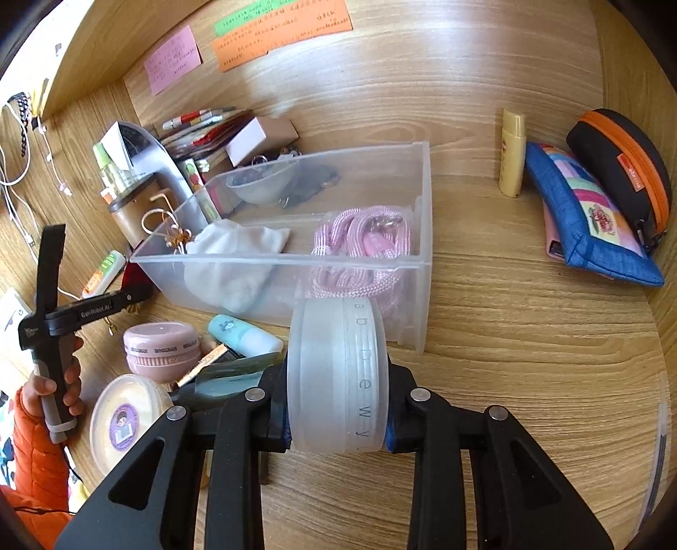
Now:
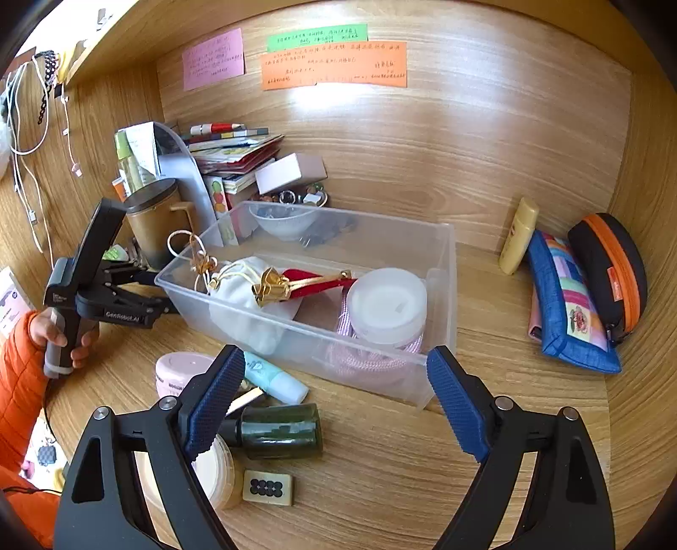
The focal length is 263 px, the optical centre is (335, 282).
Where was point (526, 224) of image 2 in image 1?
[515, 133]
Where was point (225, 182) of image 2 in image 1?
[197, 162]
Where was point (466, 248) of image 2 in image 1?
[461, 179]
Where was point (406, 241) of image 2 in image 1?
[382, 171]
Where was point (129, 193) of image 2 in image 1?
[115, 198]
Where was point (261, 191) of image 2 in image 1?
[234, 164]
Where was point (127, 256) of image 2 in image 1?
[123, 260]
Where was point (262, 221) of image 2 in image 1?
[238, 190]
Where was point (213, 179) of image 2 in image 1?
[186, 162]
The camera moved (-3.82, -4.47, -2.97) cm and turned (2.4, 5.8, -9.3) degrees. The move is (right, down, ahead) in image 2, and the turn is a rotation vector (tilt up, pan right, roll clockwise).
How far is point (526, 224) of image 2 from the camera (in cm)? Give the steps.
In image 1: (515, 133)
Lens distortion: too large to triangulate
Estimated depth ≈ 23.7 cm
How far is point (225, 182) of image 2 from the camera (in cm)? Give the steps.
In image 1: (197, 162)
Lens distortion: too large to triangulate
Estimated depth ≈ 30.0 cm
